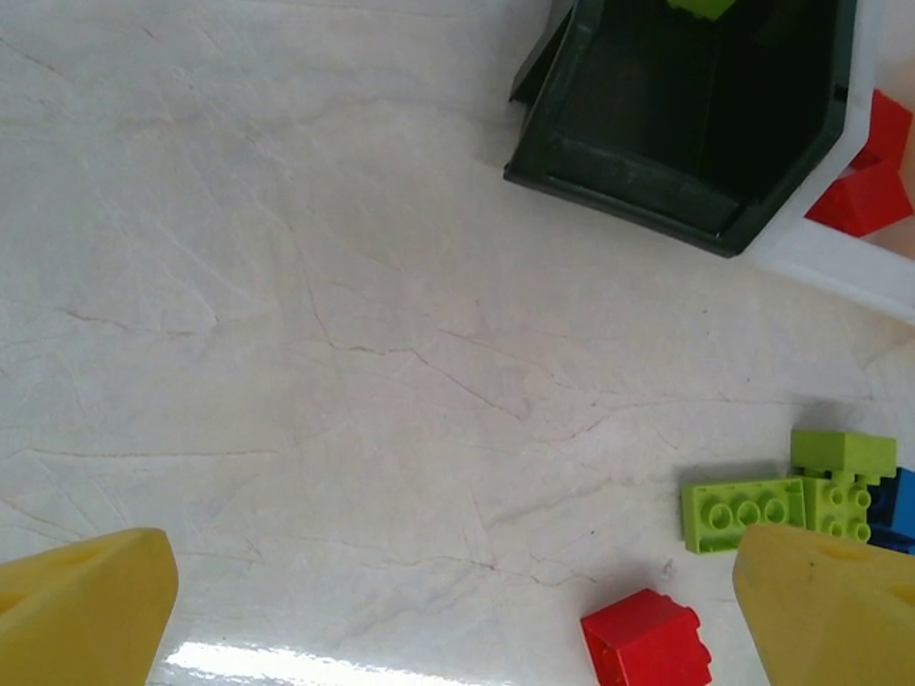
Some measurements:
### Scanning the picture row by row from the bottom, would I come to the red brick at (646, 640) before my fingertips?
yes

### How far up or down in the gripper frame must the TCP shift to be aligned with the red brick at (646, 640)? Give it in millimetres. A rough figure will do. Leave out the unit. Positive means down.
141

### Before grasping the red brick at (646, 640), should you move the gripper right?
yes

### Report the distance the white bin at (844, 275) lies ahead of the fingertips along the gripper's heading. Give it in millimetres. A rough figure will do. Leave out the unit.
188

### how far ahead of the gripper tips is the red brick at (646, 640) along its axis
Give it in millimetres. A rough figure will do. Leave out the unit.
87

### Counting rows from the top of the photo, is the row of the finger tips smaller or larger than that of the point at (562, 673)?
smaller

